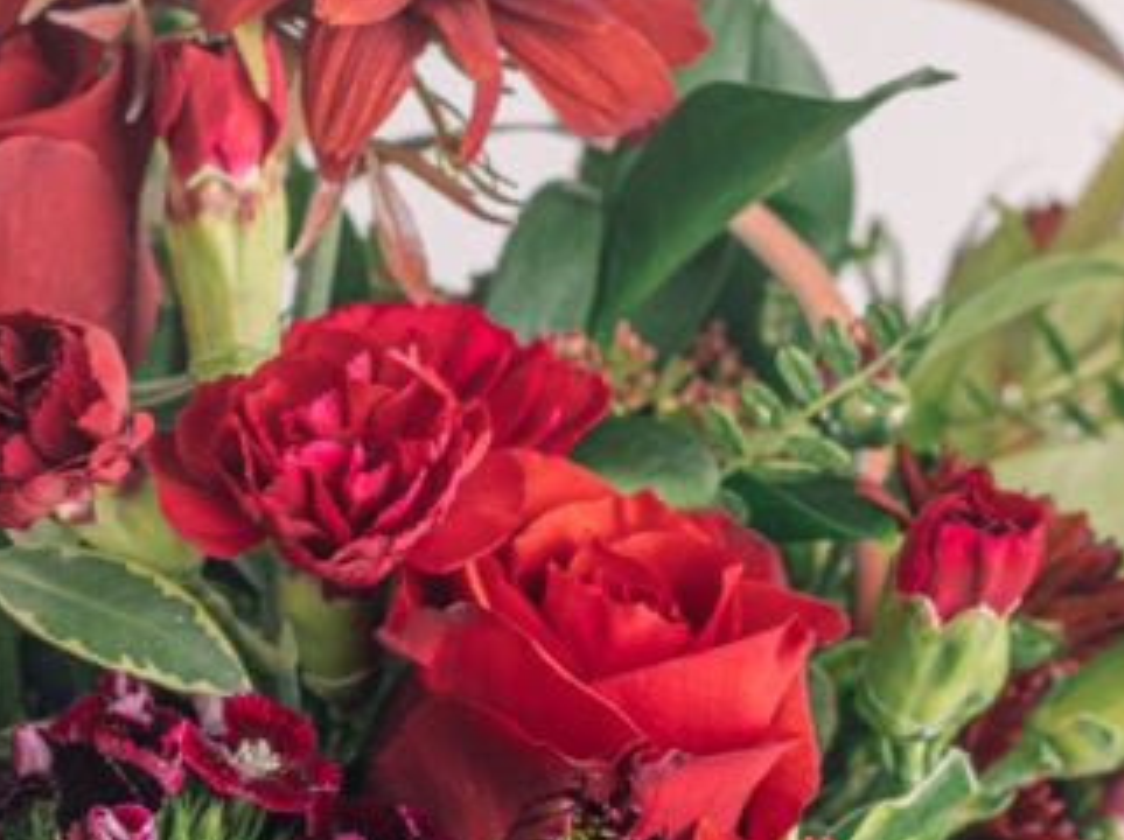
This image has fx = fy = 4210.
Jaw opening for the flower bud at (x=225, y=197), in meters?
Best guess: 0.015 meters.
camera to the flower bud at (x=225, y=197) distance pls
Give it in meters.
Estimated at 0.530 meters.
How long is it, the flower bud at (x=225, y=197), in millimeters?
Approximately 41 millimeters.
